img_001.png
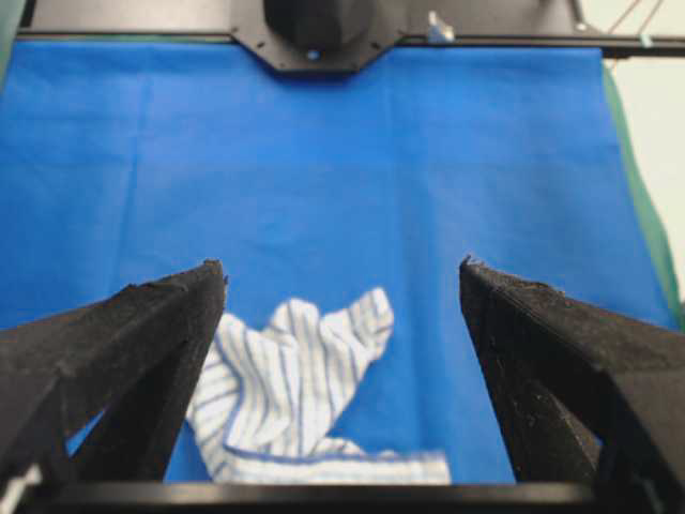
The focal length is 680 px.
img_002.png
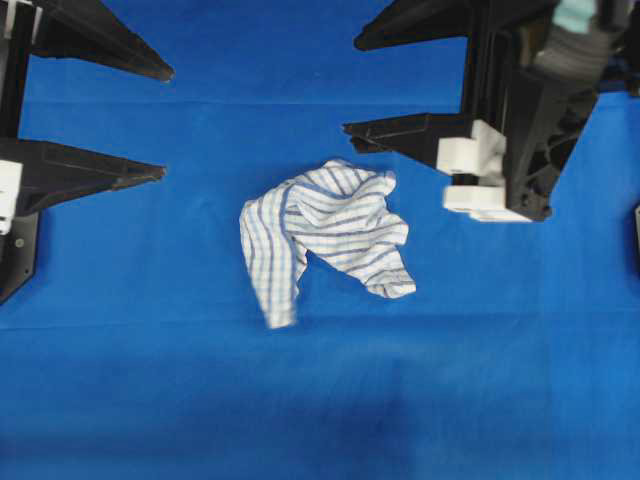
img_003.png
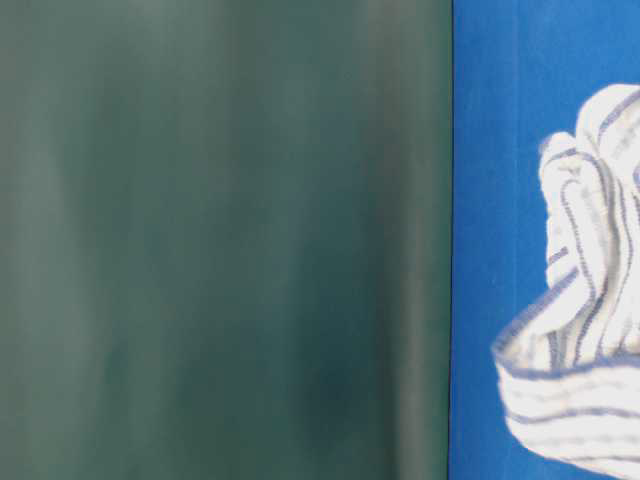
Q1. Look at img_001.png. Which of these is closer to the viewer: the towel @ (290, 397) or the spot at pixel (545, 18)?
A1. The towel @ (290, 397) is the nearer one.

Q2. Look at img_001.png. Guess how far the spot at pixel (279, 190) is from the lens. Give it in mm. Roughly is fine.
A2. It's roughly 724 millimetres from the lens.

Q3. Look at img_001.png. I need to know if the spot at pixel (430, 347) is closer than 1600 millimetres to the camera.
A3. yes

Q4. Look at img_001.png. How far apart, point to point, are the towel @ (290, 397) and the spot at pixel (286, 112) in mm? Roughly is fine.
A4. 341 millimetres or so.

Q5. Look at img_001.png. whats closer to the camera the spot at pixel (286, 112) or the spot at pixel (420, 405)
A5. I'd say the spot at pixel (420, 405).

